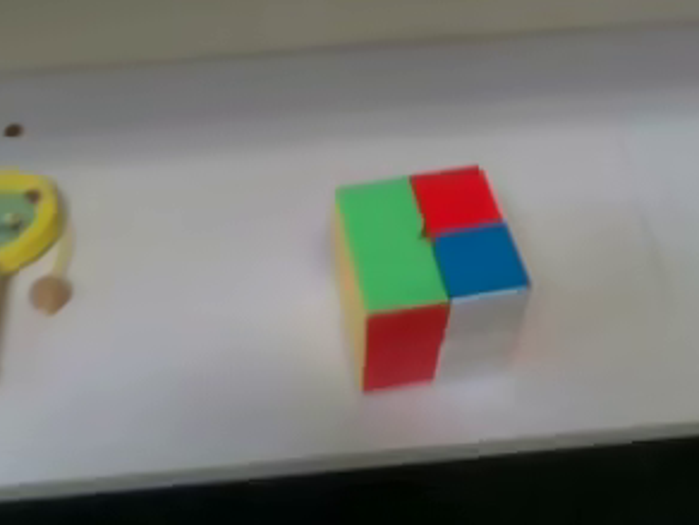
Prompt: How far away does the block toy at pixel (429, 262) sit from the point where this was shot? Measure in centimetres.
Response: 23.9

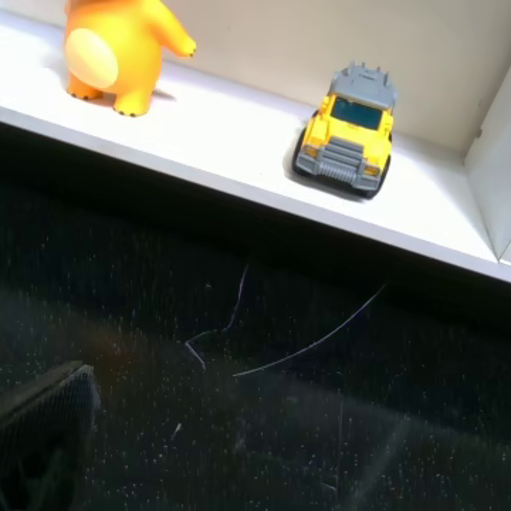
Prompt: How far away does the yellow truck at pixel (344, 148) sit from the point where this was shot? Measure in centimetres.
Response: 29.1

